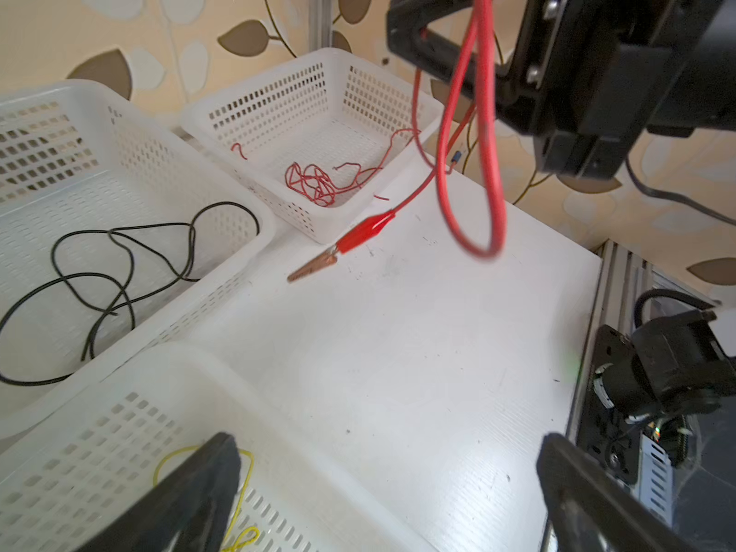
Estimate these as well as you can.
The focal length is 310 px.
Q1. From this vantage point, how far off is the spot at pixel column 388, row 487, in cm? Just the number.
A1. 31.2

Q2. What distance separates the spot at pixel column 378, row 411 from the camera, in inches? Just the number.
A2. 13.8

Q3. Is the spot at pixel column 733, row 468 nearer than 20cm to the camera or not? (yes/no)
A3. No

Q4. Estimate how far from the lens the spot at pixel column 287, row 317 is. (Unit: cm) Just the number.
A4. 39.5

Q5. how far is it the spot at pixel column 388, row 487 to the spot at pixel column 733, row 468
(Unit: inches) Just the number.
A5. 17.8

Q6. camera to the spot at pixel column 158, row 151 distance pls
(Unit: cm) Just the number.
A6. 39.6

